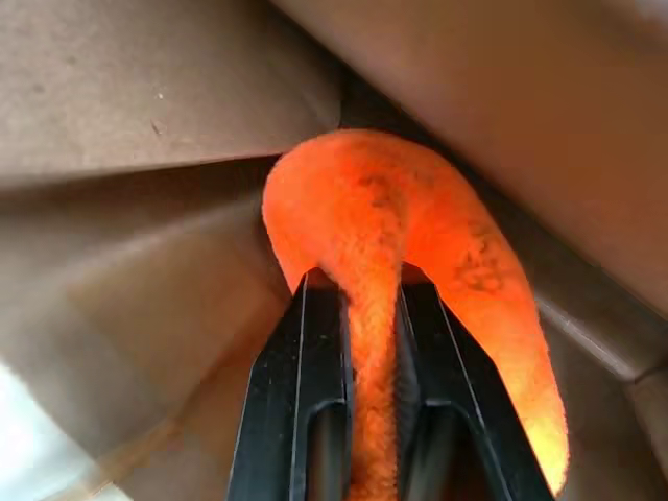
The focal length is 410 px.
<question>How far apart, point to point, are the spot at (494, 316) and the spot at (332, 217) in cm? Reply in plain English.</question>
<answer>About 4.5 centimetres, straight-line.</answer>
<question>How far is the spot at (459, 411) from me, looking through this camera in cm? Reply in plain English.</question>
<answer>It's 5.9 centimetres away.</answer>
<question>What's the range from the camera to the spot at (494, 316) in cm? Reply in plain English.</question>
<answer>It's about 9.4 centimetres away.</answer>
<question>Can you tell how far the spot at (332, 217) is from the camera in cm? Reply in plain English.</question>
<answer>8.2 centimetres or so.</answer>
<question>Measure the straight-line distance from the spot at (547, 435) to the spot at (384, 279). Report lengths in cm. Reply in plain English.</question>
<answer>Straight line: 5.2 centimetres.</answer>
<question>Using depth, how far is the spot at (459, 411) from the spot at (526, 284) in cm? Reply in plain English.</question>
<answer>It comes to 5.6 centimetres.</answer>
